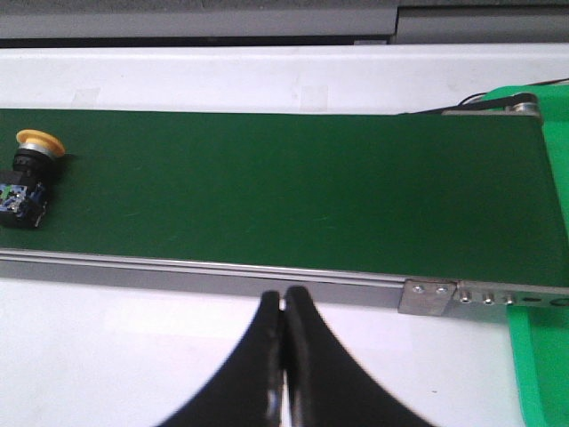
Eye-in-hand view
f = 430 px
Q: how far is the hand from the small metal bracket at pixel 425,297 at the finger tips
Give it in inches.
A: 8.7 inches.
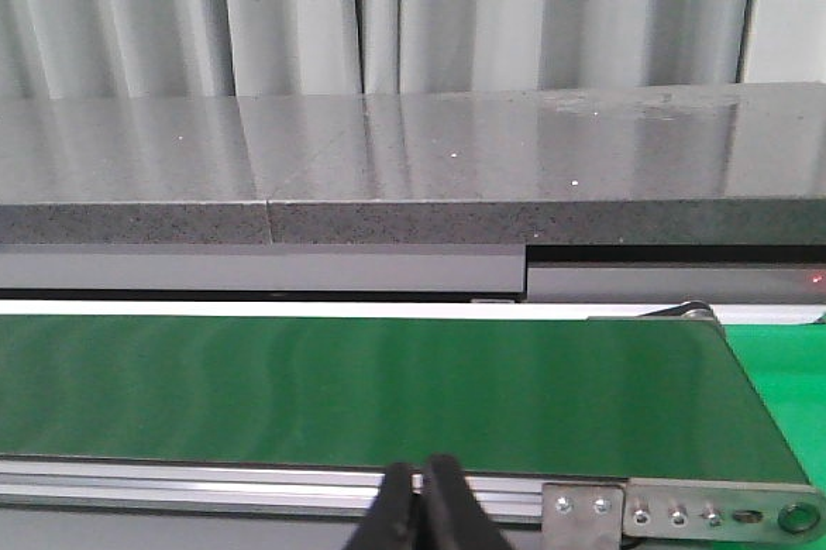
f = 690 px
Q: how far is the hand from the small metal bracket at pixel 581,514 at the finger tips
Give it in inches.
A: 7.6 inches.
